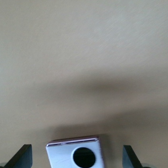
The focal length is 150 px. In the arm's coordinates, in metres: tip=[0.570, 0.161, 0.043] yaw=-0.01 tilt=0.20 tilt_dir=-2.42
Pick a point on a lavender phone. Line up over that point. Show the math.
Lavender phone: at (63, 164)
Spot straight below the gripper: (85, 127)
Gap right in the image ≈ -0.030 m
Gap up in the image ≈ -0.049 m
Image right, in the arm's axes = (cos(yaw), sin(yaw)) = (cos(-0.01), sin(-0.01)) = (1.000, -0.010)
Image up, in the arm's axes = (-sin(yaw), cos(yaw)) = (0.010, 1.000)
Move = gap right × image right + gap up × image up = -0.030 × (1.000, -0.010) + (-0.049) × (0.010, 1.000) = (-0.030, -0.049) m
Goal = tip + move = (0.570, 0.161) + (-0.030, -0.049) = (0.540, 0.112) m
Length of the move = √((-0.030)² + (-0.049)²) = 0.057 m
Lined up to begin with (within 0.02 m)? 0.057 ≥ 0.02, so no
